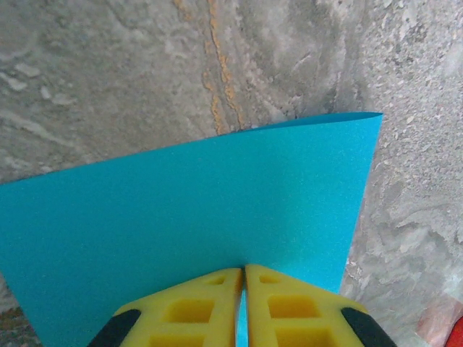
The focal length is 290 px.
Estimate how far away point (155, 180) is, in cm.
6.3
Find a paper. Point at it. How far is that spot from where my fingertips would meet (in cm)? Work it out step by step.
Where the fingertips would meet: pixel (239, 280), depth ~ 9.3 cm
Paper: pixel (97, 236), depth ~ 6.1 cm
Ahead = object depth - fingertip depth = 6.1 - 9.3 = -3.2 cm
Right of the fingertips ~ -3.1 cm
Down from the fingertips ~ -2.1 cm
Total distance = sqrt(ahead**2 + right**2 + down**2) = sqrt((-3.2)**2 + (-3.1)**2 + (-2.1)**2) = 4.9 cm
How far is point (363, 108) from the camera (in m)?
0.090
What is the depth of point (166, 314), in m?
0.064
